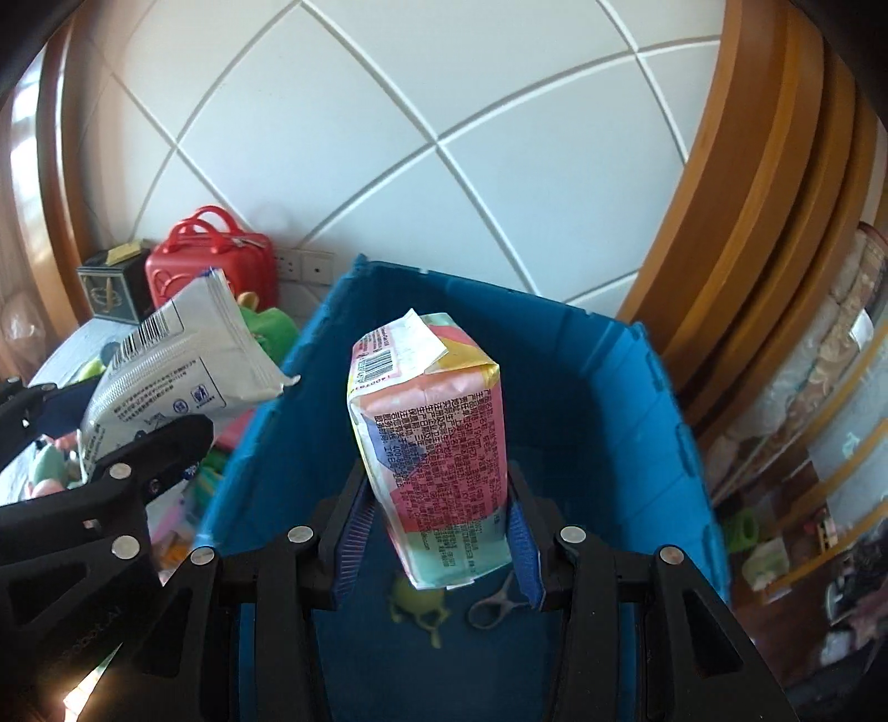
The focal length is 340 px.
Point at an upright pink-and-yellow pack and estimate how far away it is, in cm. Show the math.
Pixel: (439, 445)
Edge pixels: (360, 455), (505, 443)
Apparent size = sqrt((505 - 360)^2 + (455 - 443)^2) = 145 px
Real size ≈ 4.1 cm
Depth = focal length * real size / apparent size = 340 * 4.1 / 145 = 9.6 cm
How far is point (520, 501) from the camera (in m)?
0.096
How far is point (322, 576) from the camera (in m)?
0.067
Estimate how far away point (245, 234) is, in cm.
50.5
